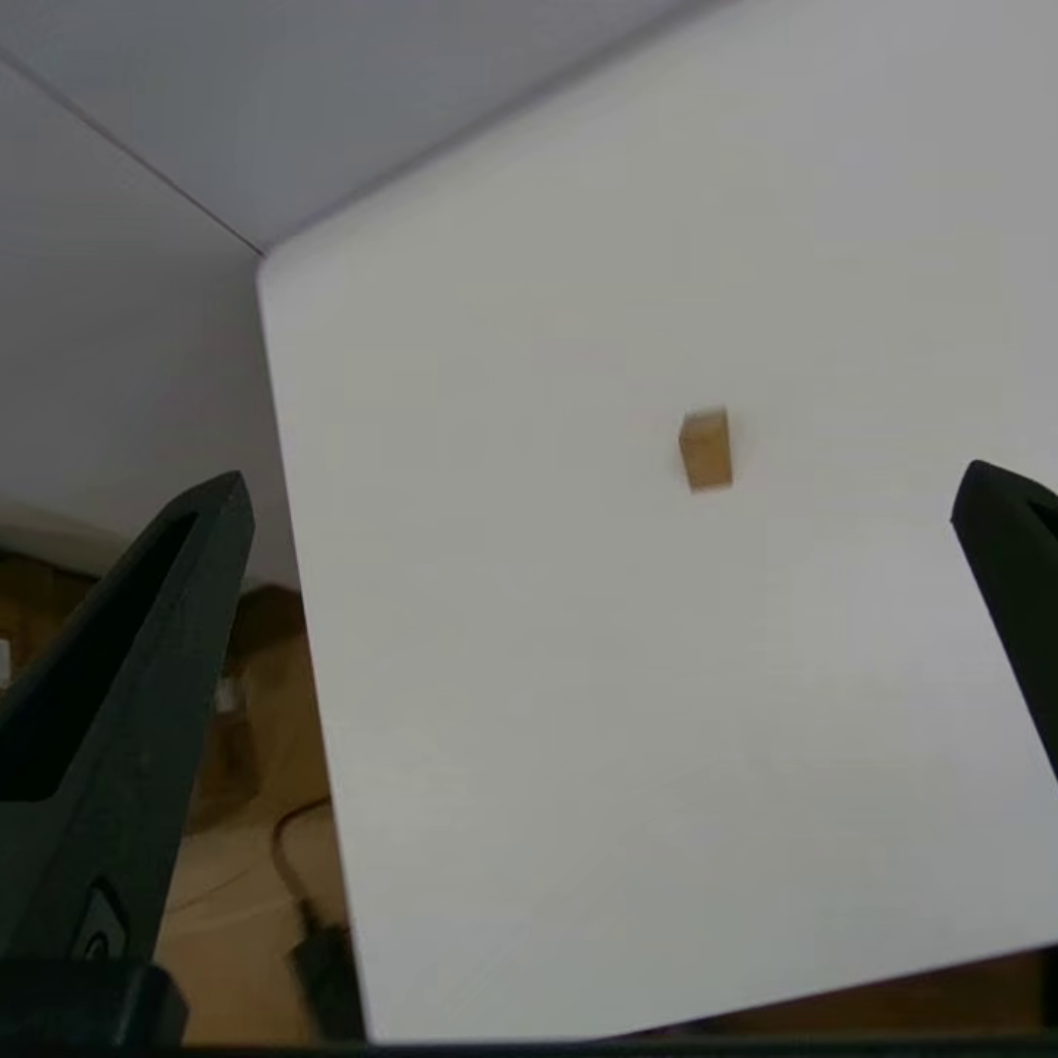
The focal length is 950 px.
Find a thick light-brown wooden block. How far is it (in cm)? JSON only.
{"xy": [704, 423], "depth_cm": 54.3}
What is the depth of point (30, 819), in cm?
7.3
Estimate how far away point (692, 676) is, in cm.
52.5
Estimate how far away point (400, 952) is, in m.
0.554
